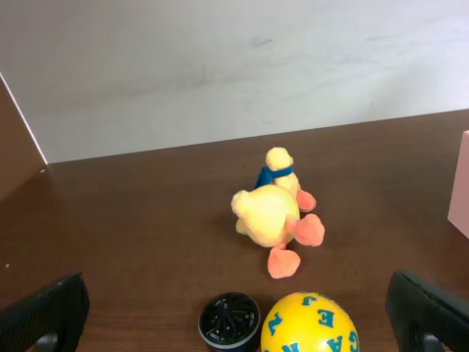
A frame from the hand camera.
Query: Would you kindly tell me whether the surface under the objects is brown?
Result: Yes, the surface under the objects is brown.
Query: Please estimate how far the black round cap located at <230, 320> lies ahead of the gripper tips along its pointing axis. I need it in centimeters. Just the number.
Result: 10.6
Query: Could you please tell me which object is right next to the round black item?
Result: The yellow and blue ball
Query: How much do the fingers need to go left or right to get in line with the black round cap located at <230, 320> in centimeters?
Result: 0.7 left
Query: Tell the distance of the fingers tips to the yellow lettered ball located at <309, 326>. I need it in centimeters. Just the number.
Result: 13.8
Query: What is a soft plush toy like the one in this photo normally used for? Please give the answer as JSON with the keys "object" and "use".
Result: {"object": "plush toy", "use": "playing and cuddling"}
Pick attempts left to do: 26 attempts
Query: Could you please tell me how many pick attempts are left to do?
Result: 26 attempts
